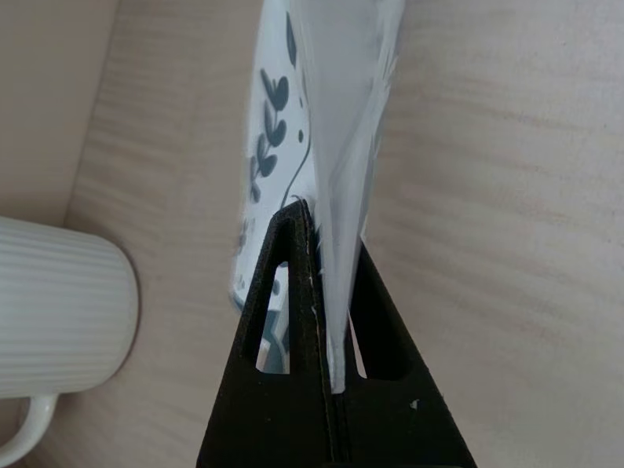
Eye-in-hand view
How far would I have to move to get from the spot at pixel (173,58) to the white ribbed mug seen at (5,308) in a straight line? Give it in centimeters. 16.8 cm
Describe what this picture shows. A black gripper is holding a thin, translucent whitish item above a pale wood-grain surface, with a white object with a blue-grey leaf pattern behind it and a ribbed white mug to the left.
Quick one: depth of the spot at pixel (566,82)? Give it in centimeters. 19.2 cm
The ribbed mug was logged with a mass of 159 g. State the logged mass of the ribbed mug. 159 g
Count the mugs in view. There is one mug in view.
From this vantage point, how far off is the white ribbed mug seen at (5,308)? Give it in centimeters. 22.3 cm
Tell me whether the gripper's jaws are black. Yes, the gripper's jaws are black.
